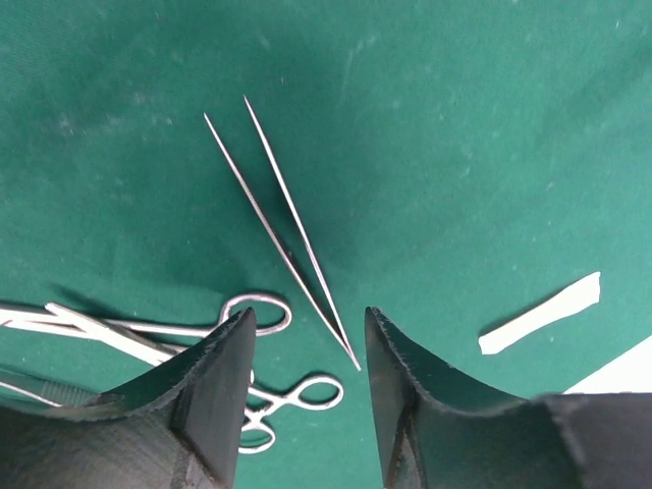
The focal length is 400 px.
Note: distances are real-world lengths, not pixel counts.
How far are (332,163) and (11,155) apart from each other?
0.091 meters

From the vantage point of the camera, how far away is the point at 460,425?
0.154ft

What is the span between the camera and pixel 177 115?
11.1 cm

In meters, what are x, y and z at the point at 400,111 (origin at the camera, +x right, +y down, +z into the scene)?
(0.021, -0.043, 0.125)

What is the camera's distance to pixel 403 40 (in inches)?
4.40

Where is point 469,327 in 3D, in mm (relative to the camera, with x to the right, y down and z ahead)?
(69, 40, 201)

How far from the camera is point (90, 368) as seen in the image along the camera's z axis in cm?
16.1

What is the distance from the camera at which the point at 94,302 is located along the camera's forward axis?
14.2 cm

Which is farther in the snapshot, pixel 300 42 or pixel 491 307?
pixel 491 307

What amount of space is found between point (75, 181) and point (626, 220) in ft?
0.717

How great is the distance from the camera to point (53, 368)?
0.157 m

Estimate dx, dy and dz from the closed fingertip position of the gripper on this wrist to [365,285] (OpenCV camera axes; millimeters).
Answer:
(22, -8, 19)

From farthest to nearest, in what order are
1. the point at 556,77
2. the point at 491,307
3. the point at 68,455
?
the point at 491,307
the point at 556,77
the point at 68,455

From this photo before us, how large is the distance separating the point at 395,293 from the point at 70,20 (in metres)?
0.142

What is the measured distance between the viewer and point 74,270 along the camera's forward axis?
0.435 feet

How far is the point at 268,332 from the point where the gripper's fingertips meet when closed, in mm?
31

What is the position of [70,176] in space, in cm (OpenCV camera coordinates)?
(-7.6, -2.1, 11.4)

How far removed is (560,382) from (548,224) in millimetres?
148

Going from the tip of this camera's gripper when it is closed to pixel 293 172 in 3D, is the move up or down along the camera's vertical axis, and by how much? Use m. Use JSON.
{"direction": "up", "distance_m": 0.049}

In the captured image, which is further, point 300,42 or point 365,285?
point 365,285

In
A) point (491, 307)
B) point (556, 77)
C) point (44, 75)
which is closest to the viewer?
point (44, 75)

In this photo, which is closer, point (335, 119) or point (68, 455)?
point (68, 455)

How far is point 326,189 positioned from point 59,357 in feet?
0.404

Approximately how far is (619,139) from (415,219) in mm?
84

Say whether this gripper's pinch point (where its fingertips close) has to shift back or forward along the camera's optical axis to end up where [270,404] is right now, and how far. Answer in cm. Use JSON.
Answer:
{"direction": "forward", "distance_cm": 5.2}

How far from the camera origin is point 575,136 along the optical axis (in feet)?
0.474

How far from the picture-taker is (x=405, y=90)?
12.1 centimetres
